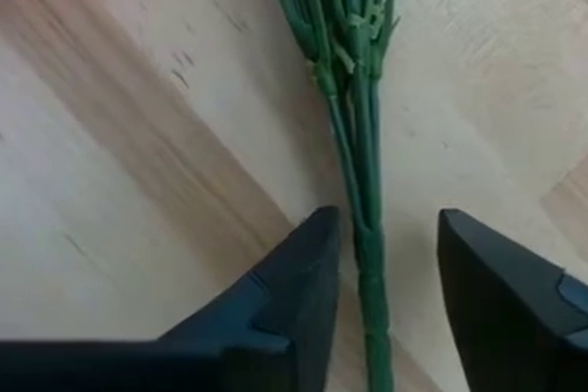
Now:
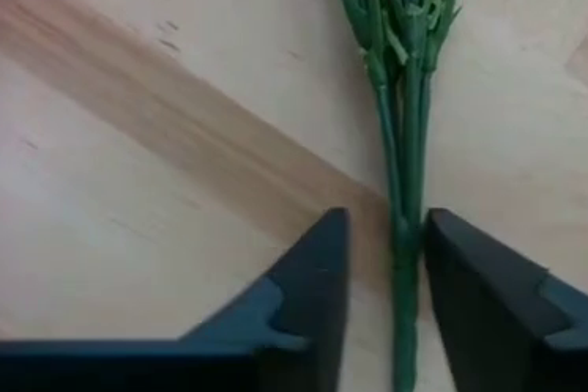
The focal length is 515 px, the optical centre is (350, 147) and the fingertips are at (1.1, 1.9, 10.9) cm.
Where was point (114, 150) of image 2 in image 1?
[90, 166]
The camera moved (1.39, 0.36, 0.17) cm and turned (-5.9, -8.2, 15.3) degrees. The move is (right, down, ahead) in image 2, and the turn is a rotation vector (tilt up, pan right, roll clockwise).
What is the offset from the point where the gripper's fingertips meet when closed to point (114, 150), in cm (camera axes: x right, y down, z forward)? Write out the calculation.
Same point in image 1: (90, 166)
Lens distortion: small
Without the rotation = (90, 166) rotated by (5.9, 8.2, -15.3) degrees = (183, 168)
Disparity in x = 183 − 114 = 69 px
Pixels from centre = 183 − 350 = -167 px
Depth = (focal length × move right − pixels from centre × move ahead) / disparity = (515 × 1.39 − (-167) × 0.17) / 69 = (715.85 − (-28.39)) / 69 = 744.24 / 69 = 10.8 cm
Right of the camera = (x − centre x) × depth / focal length = (114 − 350) × 10.8 / 515 = -4.9 cm
Down from the camera = (y − centre y) × depth / focal length = (150 − 147) × 10.8 / 515 = 0.1 cm
From the fingertips = (right, down, depth) − fingertips = (-4.9, 0.1, 10.8) − (1.1, 1.9, 10.9) = (-6.0, -1.8, -0.1) cm
Between the fingers? no
